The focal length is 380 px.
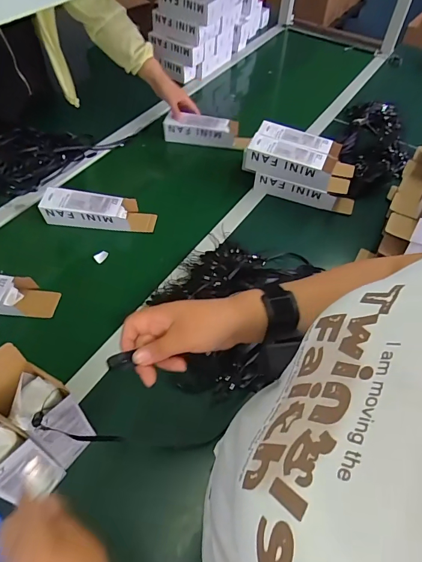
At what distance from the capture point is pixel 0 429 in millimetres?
422

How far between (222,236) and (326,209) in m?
0.273

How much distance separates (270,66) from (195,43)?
0.387 m

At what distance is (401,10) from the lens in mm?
1380

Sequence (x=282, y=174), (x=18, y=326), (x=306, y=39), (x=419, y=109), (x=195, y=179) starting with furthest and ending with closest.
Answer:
(x=306, y=39), (x=419, y=109), (x=195, y=179), (x=282, y=174), (x=18, y=326)

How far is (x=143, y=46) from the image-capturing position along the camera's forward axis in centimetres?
100.8

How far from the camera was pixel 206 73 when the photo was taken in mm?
1341

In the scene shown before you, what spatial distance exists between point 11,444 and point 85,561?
0.632ft

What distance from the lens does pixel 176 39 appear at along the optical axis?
1.202m

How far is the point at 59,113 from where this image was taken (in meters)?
1.110

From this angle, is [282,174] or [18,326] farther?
[282,174]

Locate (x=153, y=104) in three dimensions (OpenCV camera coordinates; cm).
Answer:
(-17.1, -52.8, 112.4)

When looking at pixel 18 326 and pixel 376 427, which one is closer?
pixel 376 427

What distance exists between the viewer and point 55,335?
2.419 feet

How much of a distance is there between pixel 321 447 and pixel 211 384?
0.452m

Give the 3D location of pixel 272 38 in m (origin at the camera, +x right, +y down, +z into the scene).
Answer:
(0.242, -0.956, 1.483)

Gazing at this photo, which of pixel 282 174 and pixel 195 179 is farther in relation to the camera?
pixel 195 179

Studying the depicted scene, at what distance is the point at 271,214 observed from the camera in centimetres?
91.5

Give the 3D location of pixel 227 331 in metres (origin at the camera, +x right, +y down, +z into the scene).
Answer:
(0.017, 0.051, 0.384)

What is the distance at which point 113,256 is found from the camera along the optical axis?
818mm

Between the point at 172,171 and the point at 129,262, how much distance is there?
0.478m

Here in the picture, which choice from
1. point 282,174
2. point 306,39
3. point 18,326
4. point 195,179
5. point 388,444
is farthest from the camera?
point 306,39

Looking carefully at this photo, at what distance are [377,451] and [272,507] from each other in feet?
0.205
